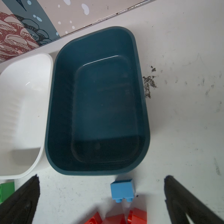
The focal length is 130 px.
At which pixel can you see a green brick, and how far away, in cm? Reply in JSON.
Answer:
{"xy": [4, 192], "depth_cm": 23.7}

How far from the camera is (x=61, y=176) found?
0.242 m

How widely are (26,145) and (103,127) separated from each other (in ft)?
0.623

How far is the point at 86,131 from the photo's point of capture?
0.253 metres

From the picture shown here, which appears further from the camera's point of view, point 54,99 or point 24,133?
point 24,133

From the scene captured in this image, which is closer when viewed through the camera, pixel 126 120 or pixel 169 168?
pixel 169 168

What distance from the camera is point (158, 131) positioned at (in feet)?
0.744

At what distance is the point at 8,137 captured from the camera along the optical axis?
0.924ft

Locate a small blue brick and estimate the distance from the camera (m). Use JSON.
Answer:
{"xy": [122, 189], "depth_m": 0.184}

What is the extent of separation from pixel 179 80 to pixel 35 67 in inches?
12.85

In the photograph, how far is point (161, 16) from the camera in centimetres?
30.2

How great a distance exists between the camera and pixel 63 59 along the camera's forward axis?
0.260 meters

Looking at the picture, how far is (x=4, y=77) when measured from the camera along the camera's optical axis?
0.288 m

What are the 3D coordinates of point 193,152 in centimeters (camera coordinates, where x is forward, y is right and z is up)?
(20.6, 12.5, -5.8)

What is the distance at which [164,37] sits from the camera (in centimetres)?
28.3

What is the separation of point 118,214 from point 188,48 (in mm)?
310

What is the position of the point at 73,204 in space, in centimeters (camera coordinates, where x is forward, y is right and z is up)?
(22.2, -7.1, -15.5)

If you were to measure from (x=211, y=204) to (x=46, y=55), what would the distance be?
37.1cm

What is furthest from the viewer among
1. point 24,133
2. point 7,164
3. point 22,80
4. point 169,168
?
point 22,80
